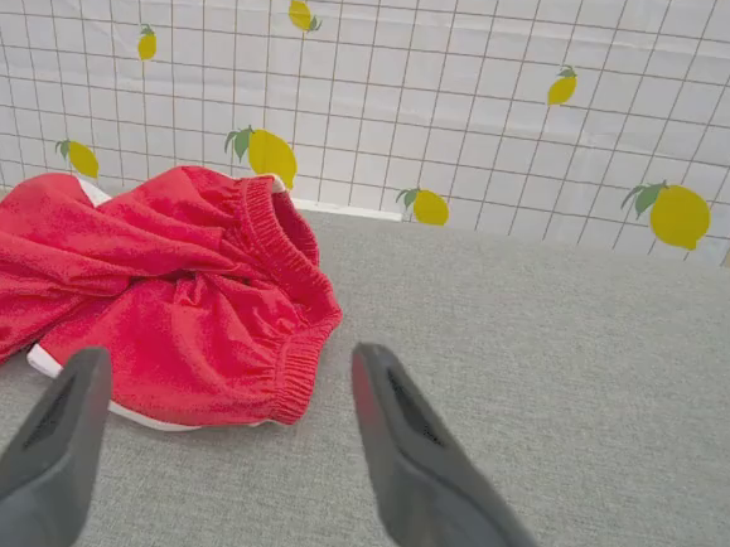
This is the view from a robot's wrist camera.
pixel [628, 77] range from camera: 895 mm
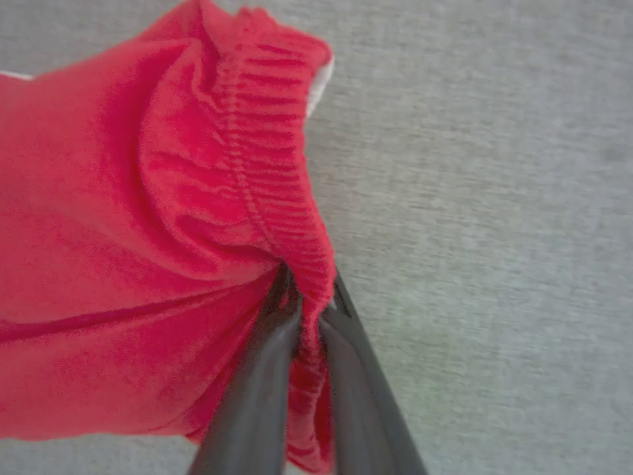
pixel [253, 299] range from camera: 97 mm
